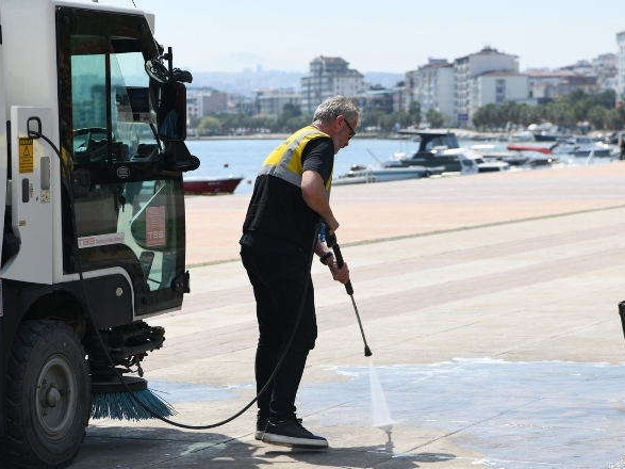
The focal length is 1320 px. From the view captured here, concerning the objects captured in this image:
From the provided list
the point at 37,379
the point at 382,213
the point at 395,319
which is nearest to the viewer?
the point at 37,379

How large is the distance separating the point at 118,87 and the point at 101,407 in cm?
176

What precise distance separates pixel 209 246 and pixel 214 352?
33.1 feet

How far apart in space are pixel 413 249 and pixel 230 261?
292cm

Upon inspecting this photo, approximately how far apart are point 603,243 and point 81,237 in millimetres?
14146

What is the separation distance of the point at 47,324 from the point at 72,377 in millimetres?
369

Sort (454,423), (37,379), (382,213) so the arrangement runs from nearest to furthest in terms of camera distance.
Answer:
(37,379) → (454,423) → (382,213)

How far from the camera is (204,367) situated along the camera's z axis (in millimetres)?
9732

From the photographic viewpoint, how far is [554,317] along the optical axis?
12.1 metres

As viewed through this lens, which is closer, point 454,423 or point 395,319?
point 454,423

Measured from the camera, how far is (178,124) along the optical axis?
22.7ft

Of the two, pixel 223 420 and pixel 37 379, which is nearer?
pixel 37 379

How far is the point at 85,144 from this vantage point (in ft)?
21.9

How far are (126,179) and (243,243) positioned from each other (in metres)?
0.73

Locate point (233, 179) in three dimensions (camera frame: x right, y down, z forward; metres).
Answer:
(-3.04, -2.12, 50.84)

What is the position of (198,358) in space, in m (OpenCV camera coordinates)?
(-0.88, 0.95, 10.12)

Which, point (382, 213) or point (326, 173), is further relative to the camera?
point (382, 213)

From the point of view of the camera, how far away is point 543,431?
7311 millimetres

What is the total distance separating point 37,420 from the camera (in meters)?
6.38

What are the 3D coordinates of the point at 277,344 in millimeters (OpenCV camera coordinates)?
(-195, 612, 7326)

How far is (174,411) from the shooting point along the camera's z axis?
7.67m

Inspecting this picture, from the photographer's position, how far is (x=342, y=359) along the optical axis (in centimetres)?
999

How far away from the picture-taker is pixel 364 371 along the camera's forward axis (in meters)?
9.43
